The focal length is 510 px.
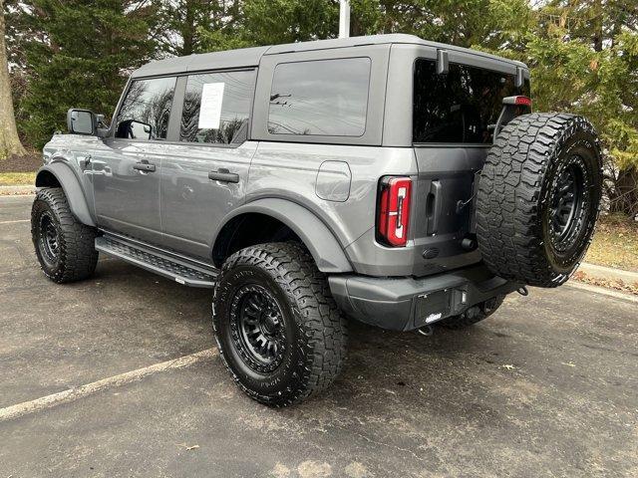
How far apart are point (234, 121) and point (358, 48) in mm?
997

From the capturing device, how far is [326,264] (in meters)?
2.61

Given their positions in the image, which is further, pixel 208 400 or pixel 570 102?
pixel 570 102

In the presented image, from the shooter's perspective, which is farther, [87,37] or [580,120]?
[87,37]

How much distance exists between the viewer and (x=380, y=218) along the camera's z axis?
2.47 meters

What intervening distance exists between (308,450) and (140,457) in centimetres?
79

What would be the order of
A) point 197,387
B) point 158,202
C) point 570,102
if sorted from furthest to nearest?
point 570,102
point 158,202
point 197,387

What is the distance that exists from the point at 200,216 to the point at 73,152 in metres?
1.99

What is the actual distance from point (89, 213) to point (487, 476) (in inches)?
147

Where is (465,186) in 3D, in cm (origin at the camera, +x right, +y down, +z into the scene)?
(78, -28, 275)

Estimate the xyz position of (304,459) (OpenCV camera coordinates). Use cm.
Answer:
(-7, 105, 243)

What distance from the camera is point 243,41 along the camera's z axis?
11125 mm

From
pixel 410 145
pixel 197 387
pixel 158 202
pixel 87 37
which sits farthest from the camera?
pixel 87 37

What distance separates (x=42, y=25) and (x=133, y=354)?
16554 millimetres

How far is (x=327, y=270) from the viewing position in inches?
103

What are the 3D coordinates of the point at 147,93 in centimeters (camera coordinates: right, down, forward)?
(-136, -115, 404)

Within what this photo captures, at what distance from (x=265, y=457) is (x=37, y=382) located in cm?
154

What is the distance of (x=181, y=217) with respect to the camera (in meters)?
3.52

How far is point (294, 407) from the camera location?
2.89m

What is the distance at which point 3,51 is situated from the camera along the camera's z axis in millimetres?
14320

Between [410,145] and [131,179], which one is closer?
[410,145]

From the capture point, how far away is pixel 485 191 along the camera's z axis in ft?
8.21

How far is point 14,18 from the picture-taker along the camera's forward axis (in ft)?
60.5
